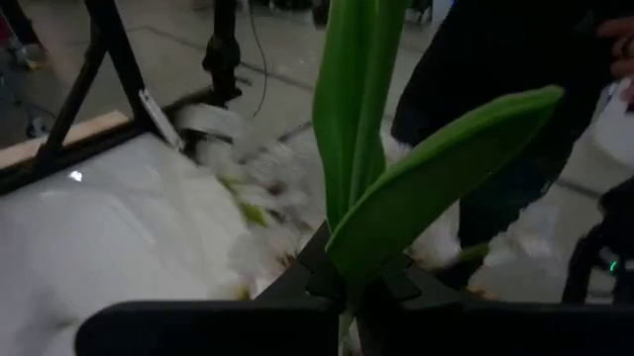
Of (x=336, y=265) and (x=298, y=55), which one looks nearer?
(x=336, y=265)

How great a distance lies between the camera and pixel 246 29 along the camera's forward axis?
437.3 centimetres

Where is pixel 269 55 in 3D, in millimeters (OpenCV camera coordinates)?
(-574, -1467, 3739)

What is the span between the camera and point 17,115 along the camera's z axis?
8.267ft

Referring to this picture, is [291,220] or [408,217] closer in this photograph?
[408,217]

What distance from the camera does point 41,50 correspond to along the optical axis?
3591mm

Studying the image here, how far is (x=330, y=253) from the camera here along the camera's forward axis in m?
0.08

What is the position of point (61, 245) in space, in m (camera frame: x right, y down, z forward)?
(-0.409, 0.103, 0.505)

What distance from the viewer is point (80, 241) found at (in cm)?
51.0

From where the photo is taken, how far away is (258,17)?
487.0 cm

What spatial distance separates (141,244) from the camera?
509 millimetres

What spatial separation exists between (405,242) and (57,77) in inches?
161.37

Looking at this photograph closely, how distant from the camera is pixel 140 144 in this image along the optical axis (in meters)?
0.72

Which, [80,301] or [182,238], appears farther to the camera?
[182,238]

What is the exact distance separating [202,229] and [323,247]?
497mm

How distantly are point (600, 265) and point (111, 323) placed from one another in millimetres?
595

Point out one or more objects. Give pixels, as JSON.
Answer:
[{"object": "pink tulip stem", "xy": [349, 148]}]

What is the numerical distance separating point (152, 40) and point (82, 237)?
4202mm
